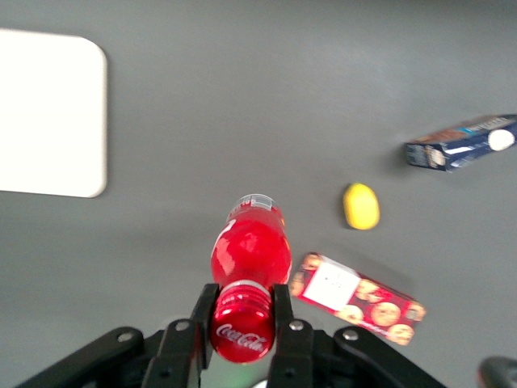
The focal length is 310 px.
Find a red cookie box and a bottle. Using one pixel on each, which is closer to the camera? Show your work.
Red cookie box: pixel (324, 283), depth ≈ 55.8 cm
Bottle: pixel (252, 262), depth ≈ 17.5 cm
Depths: 17.5 < 55.8
Closer: bottle
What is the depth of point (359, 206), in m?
0.534
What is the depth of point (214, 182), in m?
0.562
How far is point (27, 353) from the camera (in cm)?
60.7
